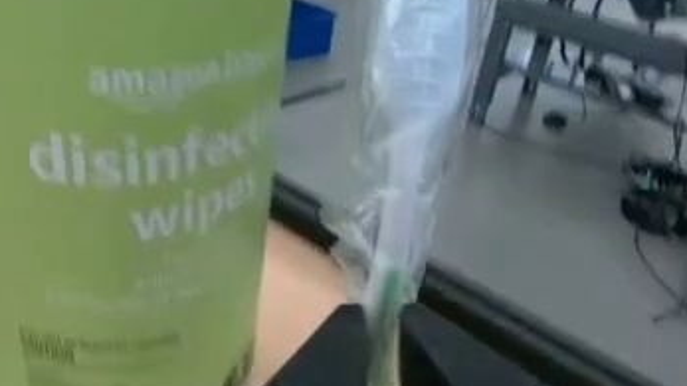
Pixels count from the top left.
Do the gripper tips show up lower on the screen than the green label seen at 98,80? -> Yep.
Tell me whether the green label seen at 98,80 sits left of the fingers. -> yep
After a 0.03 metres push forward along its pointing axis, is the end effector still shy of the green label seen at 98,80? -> yep
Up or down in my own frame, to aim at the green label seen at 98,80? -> The gripper should go up.
